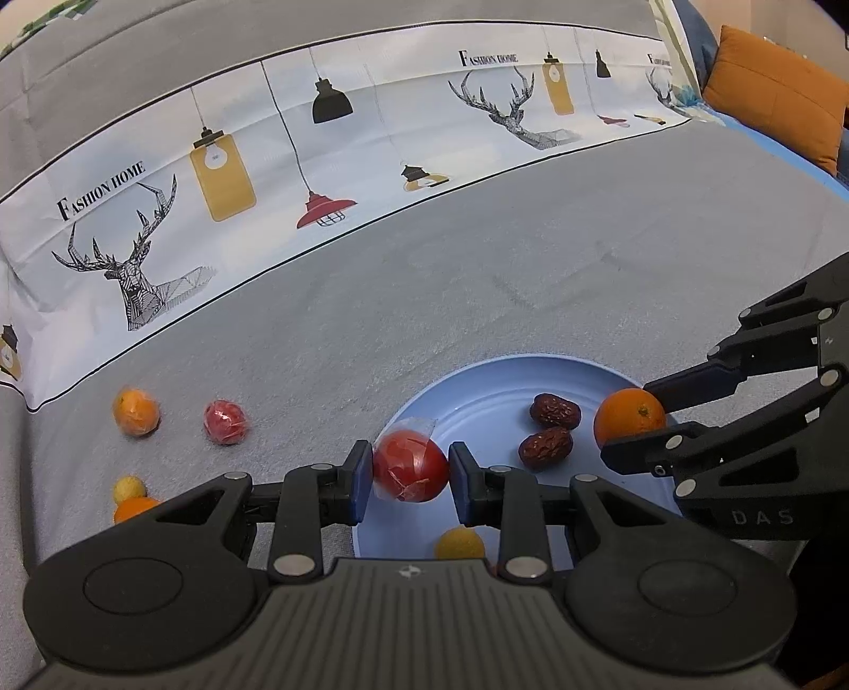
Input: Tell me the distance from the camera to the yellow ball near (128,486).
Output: In this image, the depth of the yellow ball near (128,486) is roughly 213 mm.
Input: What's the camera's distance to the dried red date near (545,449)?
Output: The scene depth at the dried red date near (545,449) is 209 mm.
